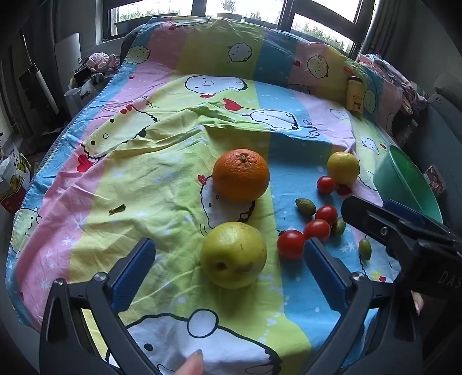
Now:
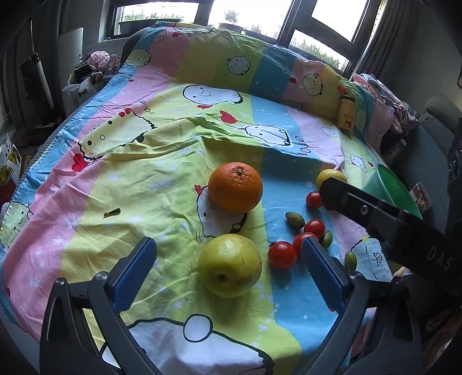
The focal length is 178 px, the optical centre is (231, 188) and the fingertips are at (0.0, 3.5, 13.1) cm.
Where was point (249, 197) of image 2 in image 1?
[255, 184]
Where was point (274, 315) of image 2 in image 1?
[284, 308]
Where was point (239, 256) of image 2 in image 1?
[237, 242]
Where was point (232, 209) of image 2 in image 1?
[237, 198]
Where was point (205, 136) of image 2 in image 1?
[208, 125]
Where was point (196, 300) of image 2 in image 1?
[201, 294]
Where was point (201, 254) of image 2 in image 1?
[202, 245]
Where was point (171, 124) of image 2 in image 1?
[173, 116]
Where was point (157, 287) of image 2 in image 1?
[161, 282]
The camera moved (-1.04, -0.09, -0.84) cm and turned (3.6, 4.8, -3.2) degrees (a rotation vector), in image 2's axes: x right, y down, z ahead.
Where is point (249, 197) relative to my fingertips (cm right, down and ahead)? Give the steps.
Match in image 1: (255, 184)
Lens distortion: small
Corrected for the turn = (255, 184) rotated by (-3.6, -4.8, 3.2) degrees = (240, 196)
Disparity in x = 240 - 249 = -9 px, too small to triangulate
Depth by eye ≈ 19.2 cm
Right of the camera = (x - centre x) * depth / focal length = (249 - 231) * 19.2 / 178 = 1.9 cm
Down from the camera = (y - centre y) * depth / focal length = (197 - 188) * 19.2 / 178 = 1.0 cm
Offset = (right, down, depth) - fingertips = (1.9, 1.0, 19.2) - (0.0, 3.5, 13.1) = (1.9, -2.5, 6.1) cm
Would the fingertips close on that exact spot? no
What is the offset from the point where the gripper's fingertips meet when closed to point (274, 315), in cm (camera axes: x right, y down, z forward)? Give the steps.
Match in image 1: (284, 308)
Lens distortion: large, but it has little effect on this depth
Corrected for the turn = (284, 308) rotated by (-3.6, -4.8, 3.2) degrees = (263, 325)
Disparity in x = 263 - 274 = -11 px
Pixels from centre = 263 - 231 = 32 px
Depth = (focal length * move right - pixels from centre * move ahead) / disparity = (178 * (-1.04) - 32 * (-0.84)) / (-11) = (-185.12 - (-26.88)) / (-11) = -158.24 / (-11) = 14.4 cm
Right of the camera ≈ 4.3 cm
Down from the camera ≈ 12.9 cm
Offset = (right, down, depth) - fingertips = (4.3, 12.9, 14.4) - (0.0, 3.5, 13.1) = (4.3, 9.4, 1.3) cm
Would the fingertips close on that exact spot? no
